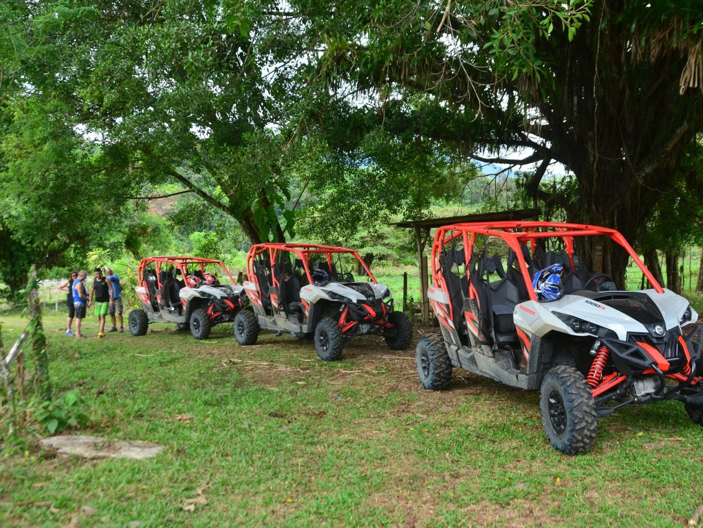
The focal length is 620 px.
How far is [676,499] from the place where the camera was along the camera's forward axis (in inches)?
151

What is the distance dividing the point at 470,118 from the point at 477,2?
10.4 feet

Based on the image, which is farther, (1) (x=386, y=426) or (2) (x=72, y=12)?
(2) (x=72, y=12)

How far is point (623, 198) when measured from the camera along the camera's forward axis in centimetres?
986

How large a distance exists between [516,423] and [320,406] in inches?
77.7

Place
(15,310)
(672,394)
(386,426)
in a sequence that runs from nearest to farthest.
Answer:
(672,394), (386,426), (15,310)

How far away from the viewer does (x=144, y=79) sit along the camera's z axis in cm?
1038

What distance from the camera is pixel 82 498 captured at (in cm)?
386

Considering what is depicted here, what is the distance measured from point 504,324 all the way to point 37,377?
429 centimetres

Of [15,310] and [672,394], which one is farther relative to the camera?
[15,310]

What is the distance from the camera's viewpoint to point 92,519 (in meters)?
3.58

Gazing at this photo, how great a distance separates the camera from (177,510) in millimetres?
3754

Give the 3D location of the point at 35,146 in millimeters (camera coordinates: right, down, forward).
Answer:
(-5964, -2216, 11766)

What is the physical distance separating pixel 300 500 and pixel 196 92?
7354 mm

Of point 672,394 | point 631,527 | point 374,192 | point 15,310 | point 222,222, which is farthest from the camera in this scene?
point 15,310

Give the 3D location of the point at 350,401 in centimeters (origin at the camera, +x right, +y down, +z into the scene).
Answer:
(-1, 147, 666)

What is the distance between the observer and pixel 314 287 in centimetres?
952

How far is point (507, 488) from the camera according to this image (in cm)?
414

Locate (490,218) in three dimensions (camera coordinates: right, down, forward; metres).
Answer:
(2.58, -0.85, 11.62)

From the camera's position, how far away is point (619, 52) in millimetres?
8727

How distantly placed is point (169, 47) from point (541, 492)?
797 cm

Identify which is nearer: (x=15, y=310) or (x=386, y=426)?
(x=386, y=426)

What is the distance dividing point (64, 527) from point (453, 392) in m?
4.45
